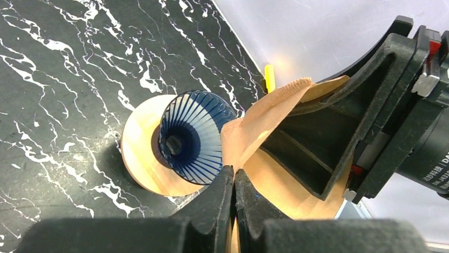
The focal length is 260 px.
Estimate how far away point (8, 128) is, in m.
0.338
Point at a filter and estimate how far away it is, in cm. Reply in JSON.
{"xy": [180, 148], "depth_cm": 32.3}
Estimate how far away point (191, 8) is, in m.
0.530
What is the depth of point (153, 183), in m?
0.285
